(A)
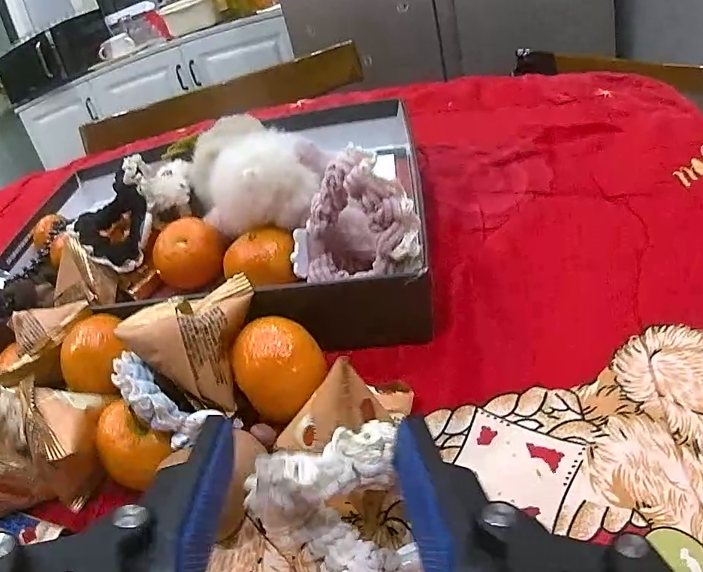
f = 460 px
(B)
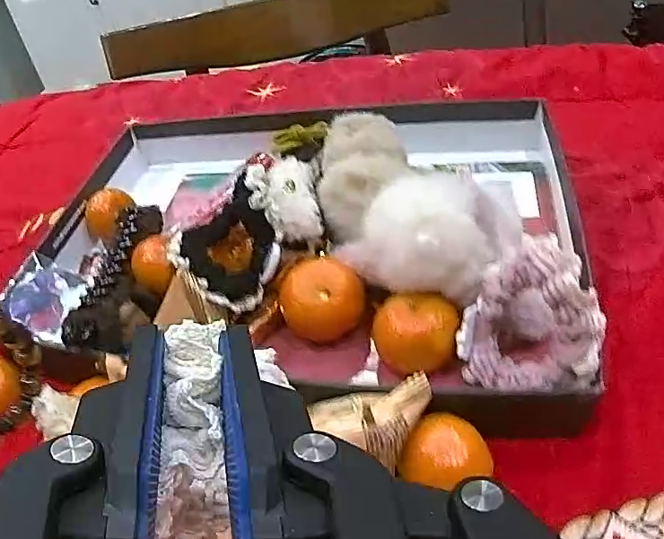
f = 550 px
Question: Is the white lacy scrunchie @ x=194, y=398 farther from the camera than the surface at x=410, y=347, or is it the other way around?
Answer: The surface at x=410, y=347

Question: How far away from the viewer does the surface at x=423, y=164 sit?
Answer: ~36.4 cm

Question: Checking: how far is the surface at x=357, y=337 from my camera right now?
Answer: ~27.3 cm

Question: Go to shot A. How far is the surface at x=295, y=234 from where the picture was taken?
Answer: ~21.5 cm

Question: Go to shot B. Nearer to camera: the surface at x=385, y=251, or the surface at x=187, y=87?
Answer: The surface at x=385, y=251

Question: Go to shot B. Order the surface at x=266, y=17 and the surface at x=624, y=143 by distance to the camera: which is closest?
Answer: The surface at x=624, y=143

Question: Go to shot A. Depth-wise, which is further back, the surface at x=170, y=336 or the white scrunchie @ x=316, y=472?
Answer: The surface at x=170, y=336

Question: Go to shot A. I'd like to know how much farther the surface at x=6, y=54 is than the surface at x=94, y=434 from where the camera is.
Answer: ~123.1 cm

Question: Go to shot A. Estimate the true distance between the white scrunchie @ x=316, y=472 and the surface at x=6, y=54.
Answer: ~220.1 cm

